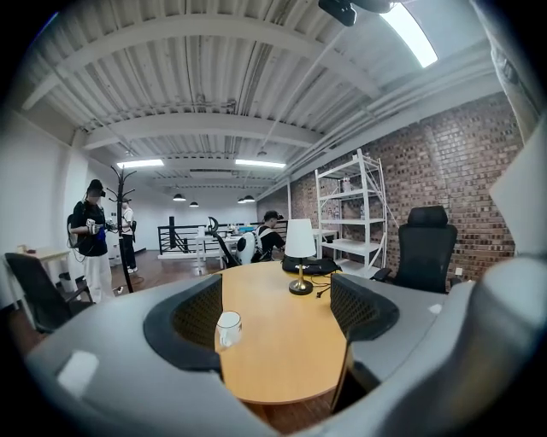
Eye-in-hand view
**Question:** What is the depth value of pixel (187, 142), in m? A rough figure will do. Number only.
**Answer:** 2.44

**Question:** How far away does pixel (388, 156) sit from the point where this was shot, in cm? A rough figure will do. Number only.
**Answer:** 146

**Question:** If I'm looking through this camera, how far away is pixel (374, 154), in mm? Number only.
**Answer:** 1663

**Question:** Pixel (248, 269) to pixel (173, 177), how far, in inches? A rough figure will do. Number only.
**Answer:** 206

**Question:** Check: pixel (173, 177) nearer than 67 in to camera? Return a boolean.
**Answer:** False

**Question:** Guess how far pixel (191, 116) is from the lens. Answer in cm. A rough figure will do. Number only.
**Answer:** 159

